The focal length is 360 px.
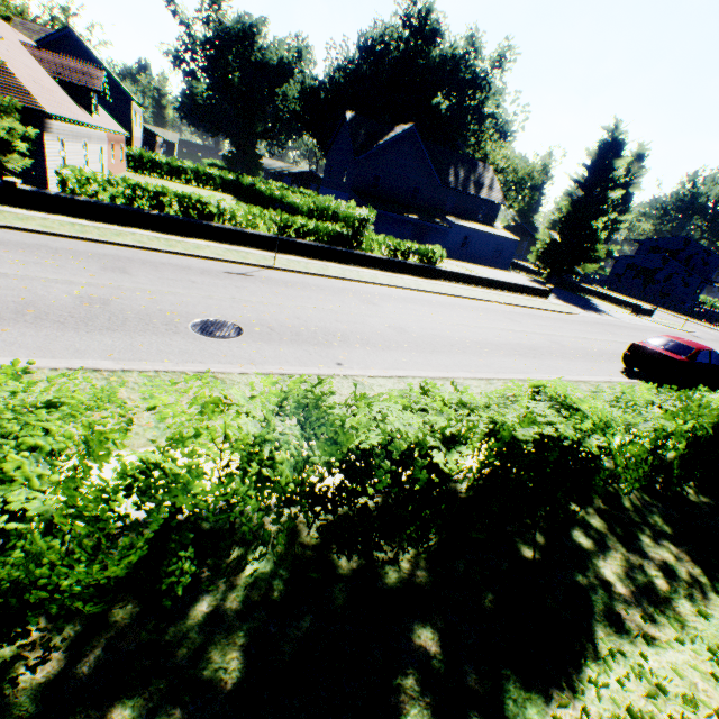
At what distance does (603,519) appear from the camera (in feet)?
18.0

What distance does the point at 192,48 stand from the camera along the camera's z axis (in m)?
65.8

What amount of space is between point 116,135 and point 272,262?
91.0 ft

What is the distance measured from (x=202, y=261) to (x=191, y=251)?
3.09 ft

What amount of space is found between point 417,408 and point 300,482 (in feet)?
4.72

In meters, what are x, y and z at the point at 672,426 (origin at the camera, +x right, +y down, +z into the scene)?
(4.57, 0.98, 5.25)

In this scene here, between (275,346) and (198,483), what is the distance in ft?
15.6

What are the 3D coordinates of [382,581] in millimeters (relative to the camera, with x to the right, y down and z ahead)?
(239, 2302, 3730)

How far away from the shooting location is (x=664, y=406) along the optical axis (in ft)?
20.0

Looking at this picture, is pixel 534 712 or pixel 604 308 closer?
pixel 534 712

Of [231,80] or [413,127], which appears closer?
[413,127]

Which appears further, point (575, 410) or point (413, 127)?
point (413, 127)

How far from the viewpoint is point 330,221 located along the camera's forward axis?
910 inches

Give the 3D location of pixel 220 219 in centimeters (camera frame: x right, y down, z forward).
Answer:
(-652, -658, 1691)

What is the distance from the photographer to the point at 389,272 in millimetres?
20375

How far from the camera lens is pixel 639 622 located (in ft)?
13.2

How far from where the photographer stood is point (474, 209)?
144 ft

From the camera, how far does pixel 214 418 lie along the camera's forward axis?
3.38 m

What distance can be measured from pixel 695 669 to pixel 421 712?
3.09 meters

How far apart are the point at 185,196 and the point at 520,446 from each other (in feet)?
57.1

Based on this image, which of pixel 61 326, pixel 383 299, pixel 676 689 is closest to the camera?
pixel 676 689

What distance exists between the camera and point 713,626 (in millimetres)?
4230

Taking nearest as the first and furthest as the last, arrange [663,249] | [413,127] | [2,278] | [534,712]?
[534,712], [2,278], [413,127], [663,249]
